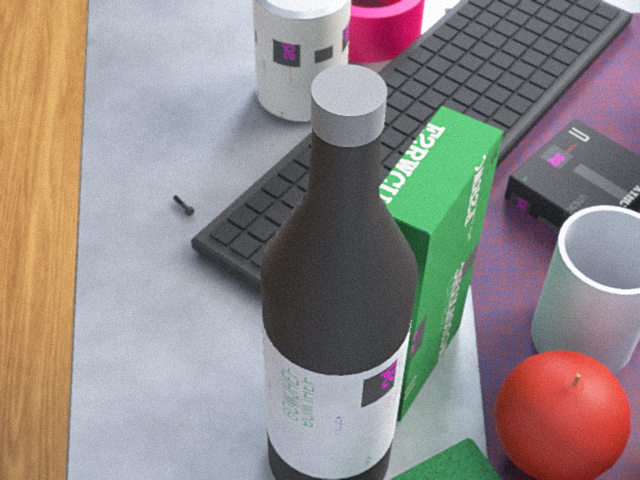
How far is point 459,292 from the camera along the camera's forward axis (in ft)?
2.09

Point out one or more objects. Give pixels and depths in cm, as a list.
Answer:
- bottle [337, 297]: 45.7 cm

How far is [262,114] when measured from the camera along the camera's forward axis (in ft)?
2.71

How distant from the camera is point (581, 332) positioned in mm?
633

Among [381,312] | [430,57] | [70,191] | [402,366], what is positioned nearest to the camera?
[381,312]

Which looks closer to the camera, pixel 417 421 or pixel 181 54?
pixel 417 421

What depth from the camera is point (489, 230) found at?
749mm

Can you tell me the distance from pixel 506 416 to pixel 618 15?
17.73 inches

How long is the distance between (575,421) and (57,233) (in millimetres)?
1168

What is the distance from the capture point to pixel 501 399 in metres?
0.60

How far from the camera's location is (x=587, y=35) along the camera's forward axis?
0.87m

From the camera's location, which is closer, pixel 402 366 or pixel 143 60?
pixel 402 366

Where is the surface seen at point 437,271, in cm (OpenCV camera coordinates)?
(6.4, 1.7, 55.3)

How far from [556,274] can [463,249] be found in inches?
2.89

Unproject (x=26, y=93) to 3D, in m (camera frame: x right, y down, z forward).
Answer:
(-0.519, -0.259, 1.794)

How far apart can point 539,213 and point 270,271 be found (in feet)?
1.09

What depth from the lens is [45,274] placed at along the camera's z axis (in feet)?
5.05

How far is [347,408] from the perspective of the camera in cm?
51.8
